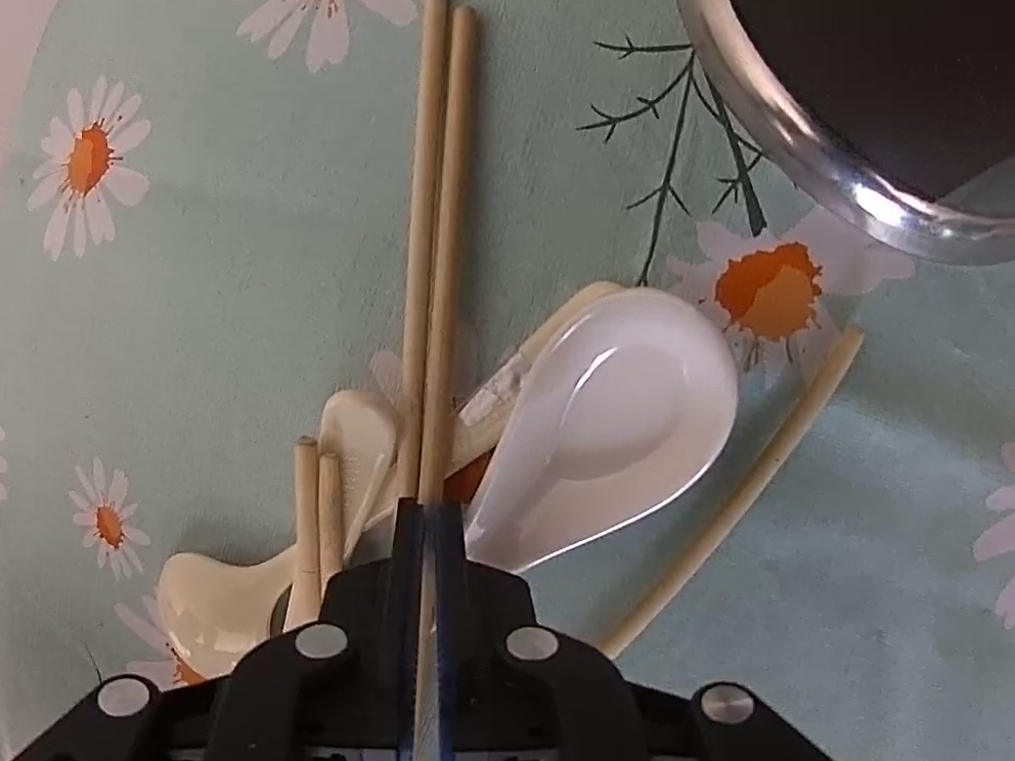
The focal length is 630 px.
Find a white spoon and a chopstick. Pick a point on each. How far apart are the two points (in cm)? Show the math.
White spoon: at (624, 412), depth ≈ 10.5 cm
Chopstick: at (840, 357), depth ≈ 10.8 cm
Offset in the image plane ≈ 5.1 cm
Depth offset = 10.8 - 10.5 = 0.3 cm
Total distance = sqrt(offset in the image plane^2 + depth offset^2) = sqrt(5.1^2 + 0.3^2) = 5.1 cm
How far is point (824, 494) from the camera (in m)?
0.111
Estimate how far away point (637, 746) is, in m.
0.058
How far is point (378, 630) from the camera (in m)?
0.085
